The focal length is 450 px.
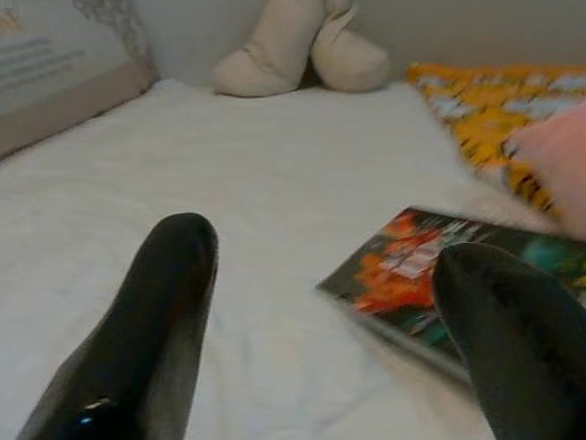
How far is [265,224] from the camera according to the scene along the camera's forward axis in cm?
55.6

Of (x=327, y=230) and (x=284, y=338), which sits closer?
(x=284, y=338)

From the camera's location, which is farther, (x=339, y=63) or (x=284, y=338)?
(x=339, y=63)

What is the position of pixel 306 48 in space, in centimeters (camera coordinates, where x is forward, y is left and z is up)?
(115.3, -3.5, 43.3)

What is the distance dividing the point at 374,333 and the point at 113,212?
38.3 cm

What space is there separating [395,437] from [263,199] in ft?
1.23

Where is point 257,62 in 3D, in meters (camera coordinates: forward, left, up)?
(1.148, 0.090, 0.397)

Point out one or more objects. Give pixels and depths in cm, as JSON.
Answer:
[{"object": "book", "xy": [400, 272], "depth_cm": 40.0}]

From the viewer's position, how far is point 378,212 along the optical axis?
1.877ft

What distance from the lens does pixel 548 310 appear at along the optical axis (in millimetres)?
72

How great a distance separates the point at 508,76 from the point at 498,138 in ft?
1.66

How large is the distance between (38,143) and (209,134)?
32.3cm

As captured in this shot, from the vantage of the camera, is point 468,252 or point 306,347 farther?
point 306,347

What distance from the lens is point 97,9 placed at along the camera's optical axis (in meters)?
1.10

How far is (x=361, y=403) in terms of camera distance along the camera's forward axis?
0.32 meters

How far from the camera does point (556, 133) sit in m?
0.49

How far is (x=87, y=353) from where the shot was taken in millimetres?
64

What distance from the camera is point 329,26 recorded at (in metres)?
1.13
